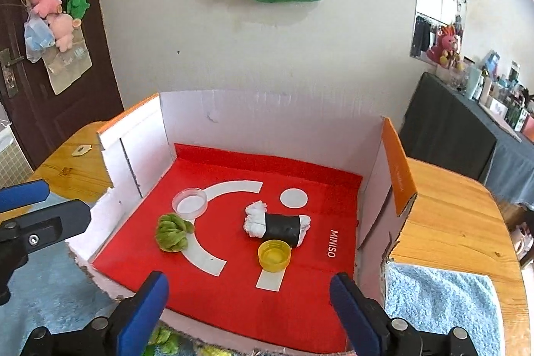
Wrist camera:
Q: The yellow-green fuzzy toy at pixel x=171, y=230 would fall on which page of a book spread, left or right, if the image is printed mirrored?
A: Right
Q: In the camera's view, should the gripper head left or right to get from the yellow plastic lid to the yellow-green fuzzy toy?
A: Left
